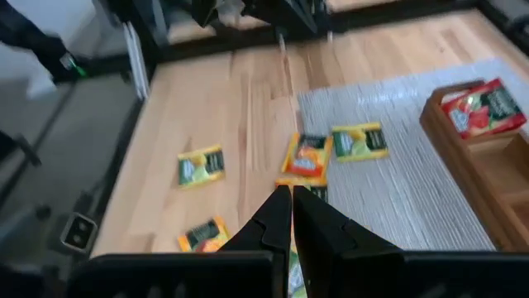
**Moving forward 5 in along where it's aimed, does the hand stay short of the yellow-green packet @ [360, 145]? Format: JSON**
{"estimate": true}

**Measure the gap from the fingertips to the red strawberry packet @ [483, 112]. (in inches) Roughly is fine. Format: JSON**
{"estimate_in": 14}

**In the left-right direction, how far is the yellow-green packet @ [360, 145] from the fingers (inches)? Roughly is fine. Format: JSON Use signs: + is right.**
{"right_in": 5}

